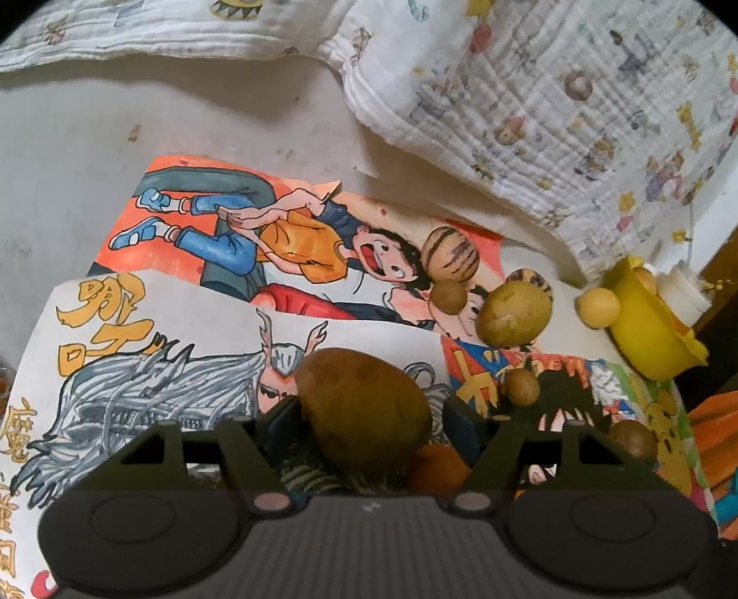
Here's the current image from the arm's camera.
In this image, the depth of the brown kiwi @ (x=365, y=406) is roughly 5.2 inches.
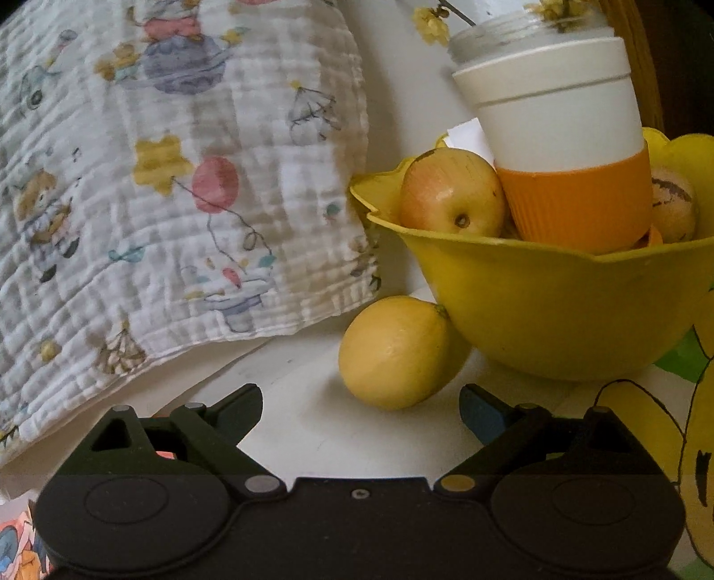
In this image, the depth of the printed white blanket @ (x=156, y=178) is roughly 5.0 inches.
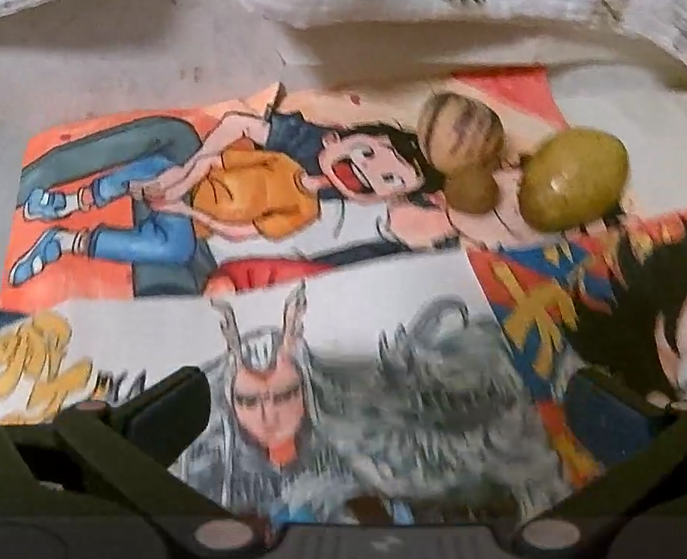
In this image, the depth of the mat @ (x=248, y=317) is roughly 10.1 inches.
